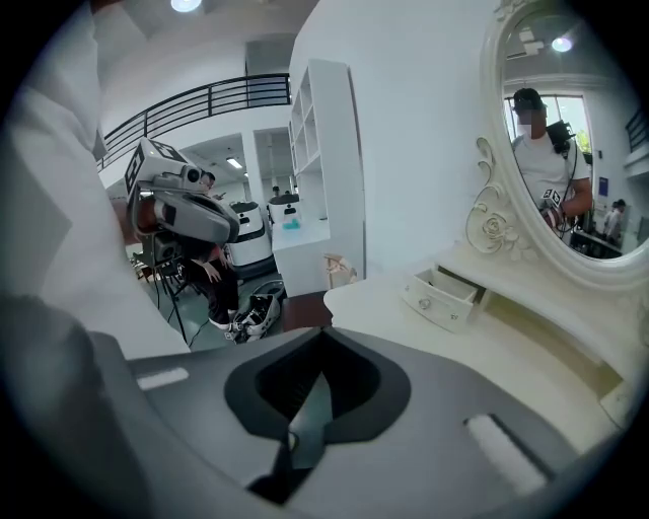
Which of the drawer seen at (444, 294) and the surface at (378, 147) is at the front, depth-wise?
drawer seen at (444, 294)
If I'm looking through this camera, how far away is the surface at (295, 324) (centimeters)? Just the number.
85.4
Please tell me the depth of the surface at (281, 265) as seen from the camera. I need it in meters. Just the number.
0.975
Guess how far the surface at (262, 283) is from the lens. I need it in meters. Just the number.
2.029
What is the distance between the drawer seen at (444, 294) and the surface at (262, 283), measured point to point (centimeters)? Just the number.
210.9
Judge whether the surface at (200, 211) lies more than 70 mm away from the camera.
Yes
